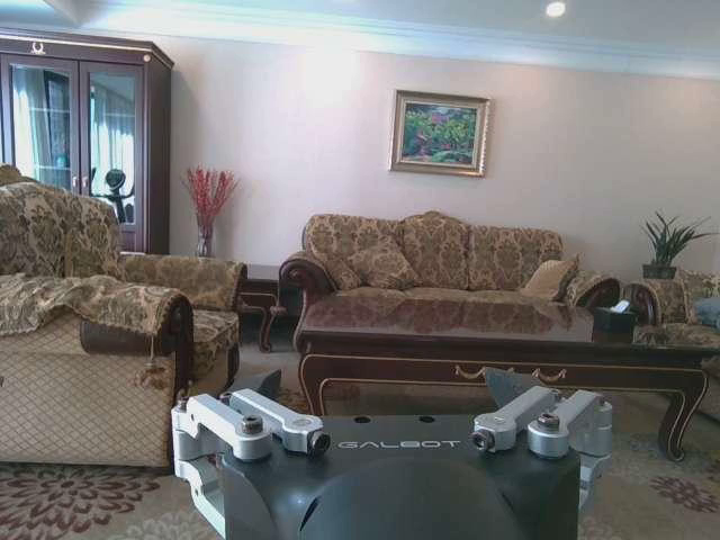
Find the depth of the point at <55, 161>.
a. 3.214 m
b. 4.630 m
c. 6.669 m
a
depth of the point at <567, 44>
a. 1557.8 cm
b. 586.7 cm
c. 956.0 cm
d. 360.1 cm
d
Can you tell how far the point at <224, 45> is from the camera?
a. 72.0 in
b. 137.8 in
b
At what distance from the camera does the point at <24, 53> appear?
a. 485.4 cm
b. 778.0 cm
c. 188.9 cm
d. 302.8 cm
d
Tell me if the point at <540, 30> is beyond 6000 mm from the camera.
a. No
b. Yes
a
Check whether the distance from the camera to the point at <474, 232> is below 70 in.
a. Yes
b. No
b
